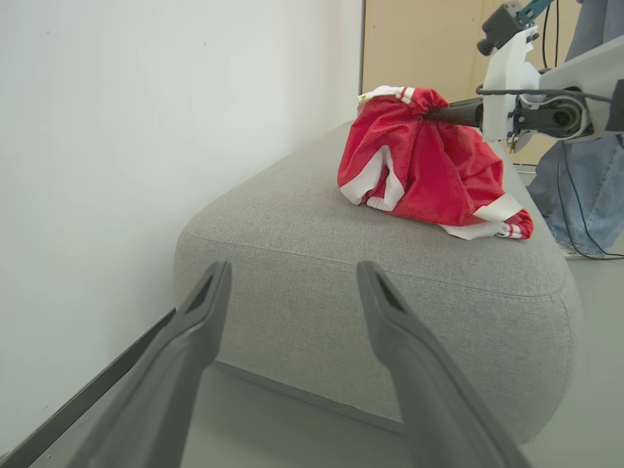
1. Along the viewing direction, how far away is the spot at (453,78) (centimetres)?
~201.0 centimetres
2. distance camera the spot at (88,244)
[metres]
~0.568 metres
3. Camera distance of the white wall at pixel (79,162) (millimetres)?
~532 millimetres
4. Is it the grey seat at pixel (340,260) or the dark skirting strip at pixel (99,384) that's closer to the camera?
the grey seat
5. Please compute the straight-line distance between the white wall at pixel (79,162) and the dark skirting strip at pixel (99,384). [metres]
~0.454 metres
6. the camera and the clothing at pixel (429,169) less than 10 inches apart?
no
